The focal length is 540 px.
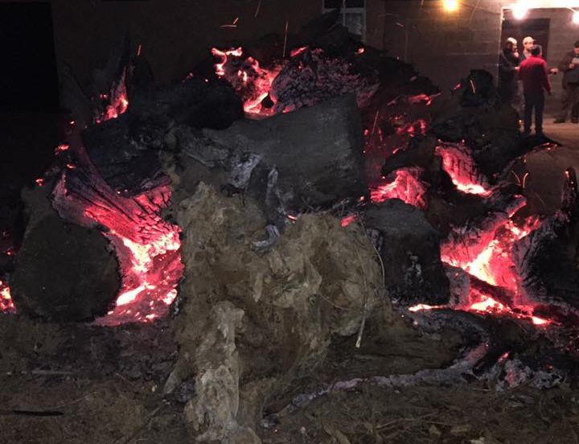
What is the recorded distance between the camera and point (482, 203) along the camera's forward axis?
4.53 m

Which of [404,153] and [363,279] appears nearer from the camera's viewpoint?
[363,279]

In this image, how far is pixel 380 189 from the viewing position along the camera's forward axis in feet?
16.1

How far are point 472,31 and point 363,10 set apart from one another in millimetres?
2731

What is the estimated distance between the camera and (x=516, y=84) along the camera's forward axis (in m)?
11.4

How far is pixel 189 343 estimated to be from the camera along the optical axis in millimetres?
2703

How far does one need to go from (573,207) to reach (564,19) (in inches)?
407

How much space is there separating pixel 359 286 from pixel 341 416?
669mm

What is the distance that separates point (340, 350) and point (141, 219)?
212 cm

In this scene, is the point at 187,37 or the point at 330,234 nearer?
the point at 330,234

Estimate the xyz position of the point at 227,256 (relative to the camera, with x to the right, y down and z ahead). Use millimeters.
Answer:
(-319, 175, 2738)

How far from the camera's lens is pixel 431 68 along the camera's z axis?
1149 centimetres

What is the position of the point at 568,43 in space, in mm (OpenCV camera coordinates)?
(6502, -4175, 12492)

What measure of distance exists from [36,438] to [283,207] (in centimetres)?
215

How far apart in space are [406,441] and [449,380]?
63cm

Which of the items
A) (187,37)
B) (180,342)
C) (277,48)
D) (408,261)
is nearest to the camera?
(180,342)

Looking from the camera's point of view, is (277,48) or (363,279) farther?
(277,48)

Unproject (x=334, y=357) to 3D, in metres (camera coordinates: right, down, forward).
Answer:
(0.25, 0.77, 3.03)

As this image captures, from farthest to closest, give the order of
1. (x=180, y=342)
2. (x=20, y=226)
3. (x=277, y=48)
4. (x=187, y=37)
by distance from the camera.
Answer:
(x=187, y=37), (x=277, y=48), (x=20, y=226), (x=180, y=342)

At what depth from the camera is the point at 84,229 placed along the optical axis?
402cm

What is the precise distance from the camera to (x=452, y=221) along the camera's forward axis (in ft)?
14.8

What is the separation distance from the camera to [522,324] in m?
3.69

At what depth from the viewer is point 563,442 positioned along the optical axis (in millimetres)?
2553
